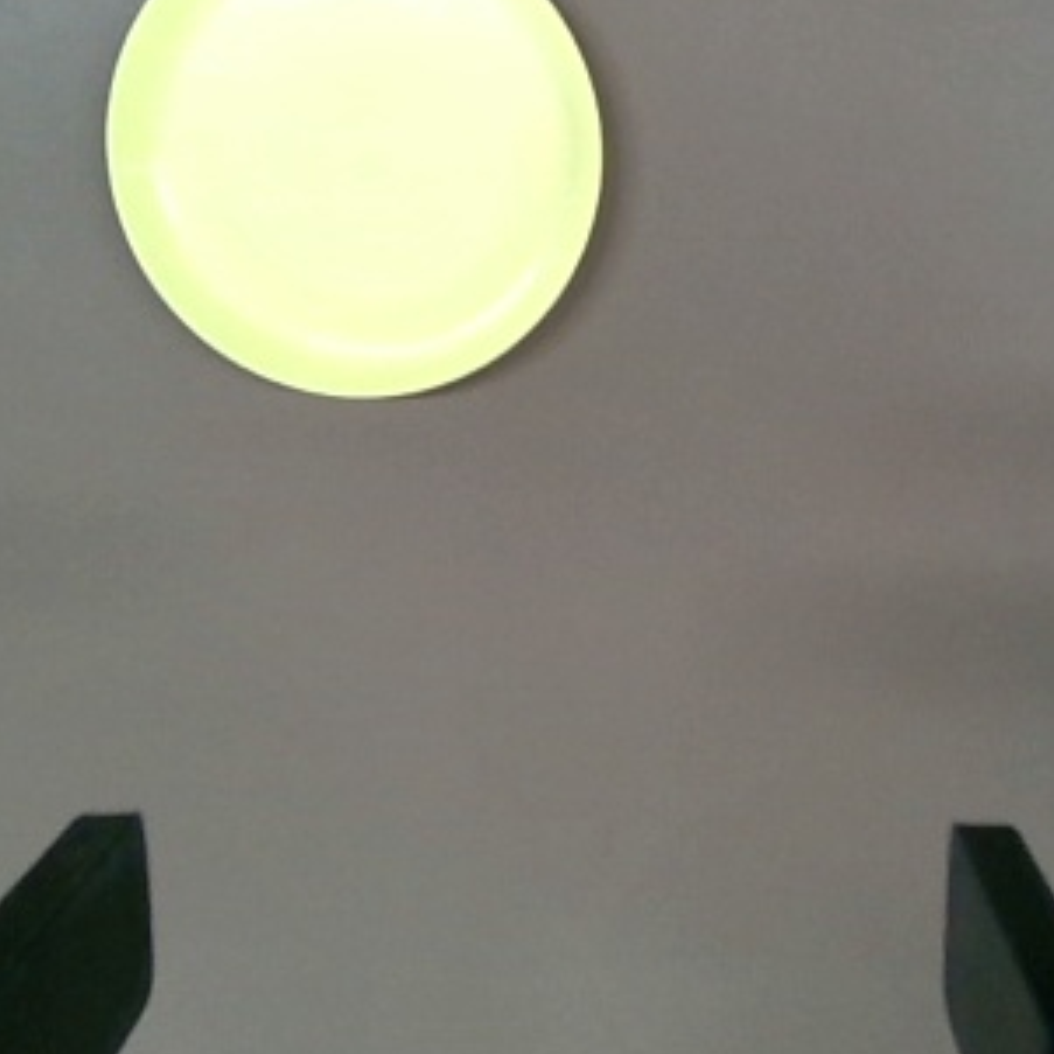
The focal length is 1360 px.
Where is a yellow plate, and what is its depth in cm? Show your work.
Location: (351, 106)
Opposite edges: (110, 147), (600, 147)
Span in the image = 600 − 110 = 490 px
Actual span ≈ 18.5 cm
Distance = focal length × actual span ÷ span in the image = 1360 × 18.5 ÷ 490 = 51.3 cm
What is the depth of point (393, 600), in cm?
55.0
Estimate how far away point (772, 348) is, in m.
0.53
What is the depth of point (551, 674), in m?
0.55
